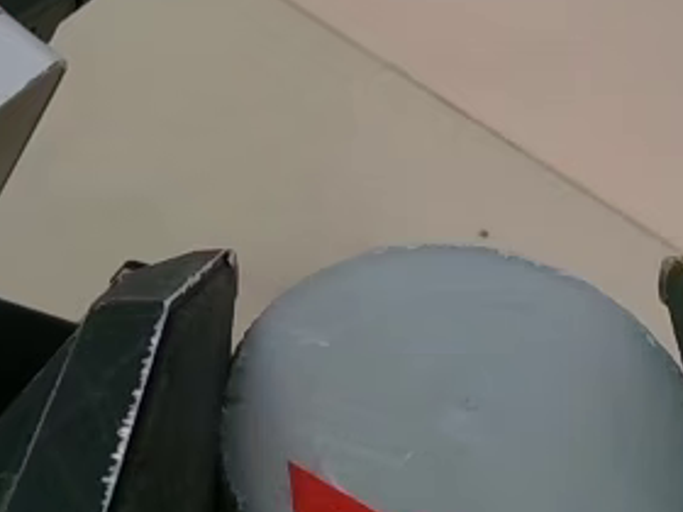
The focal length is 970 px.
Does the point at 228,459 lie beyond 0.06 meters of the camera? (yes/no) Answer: Yes.
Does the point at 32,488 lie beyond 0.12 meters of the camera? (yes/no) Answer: No.
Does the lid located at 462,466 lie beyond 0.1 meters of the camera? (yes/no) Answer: No.
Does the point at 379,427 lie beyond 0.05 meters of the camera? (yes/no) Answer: Yes.
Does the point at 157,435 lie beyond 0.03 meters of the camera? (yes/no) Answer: Yes.
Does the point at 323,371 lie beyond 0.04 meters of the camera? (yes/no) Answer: Yes.
